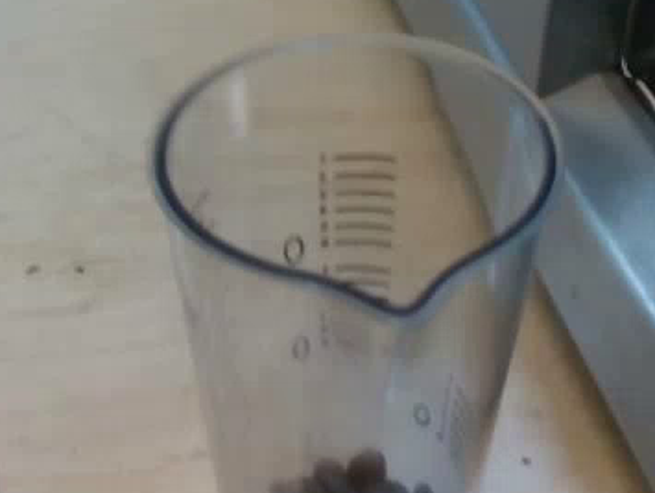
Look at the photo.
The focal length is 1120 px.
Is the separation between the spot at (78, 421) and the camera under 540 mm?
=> Yes
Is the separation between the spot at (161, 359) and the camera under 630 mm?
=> Yes
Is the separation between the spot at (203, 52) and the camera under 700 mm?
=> Yes
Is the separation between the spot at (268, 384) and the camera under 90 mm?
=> No
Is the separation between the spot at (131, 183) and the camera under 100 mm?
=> No
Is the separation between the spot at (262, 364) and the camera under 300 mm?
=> Yes
